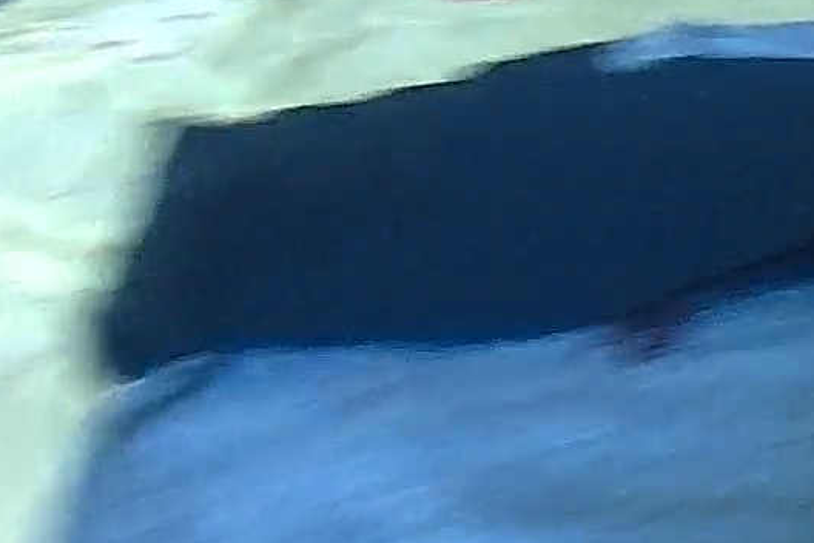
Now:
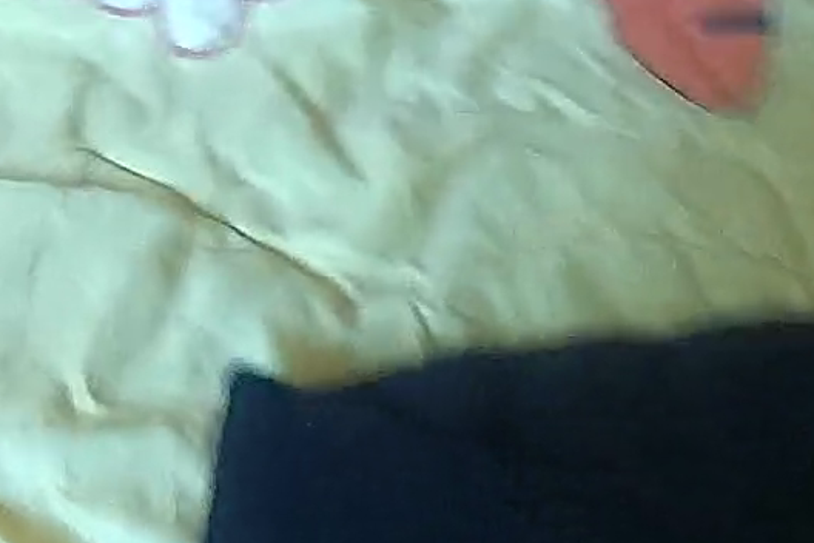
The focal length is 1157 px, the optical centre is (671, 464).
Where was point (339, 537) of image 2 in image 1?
[215, 170]
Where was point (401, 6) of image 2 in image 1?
[288, 5]
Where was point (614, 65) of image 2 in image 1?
out of view
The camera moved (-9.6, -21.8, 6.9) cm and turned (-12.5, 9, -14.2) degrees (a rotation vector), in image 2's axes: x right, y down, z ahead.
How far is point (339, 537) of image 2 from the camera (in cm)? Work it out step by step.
In image 1: (215, 170)
Lens distortion: too large to triangulate
Estimated depth: about 21.9 cm
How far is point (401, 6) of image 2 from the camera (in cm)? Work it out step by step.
In image 1: (288, 5)
Lens distortion: too large to triangulate
Estimated depth: about 33.1 cm
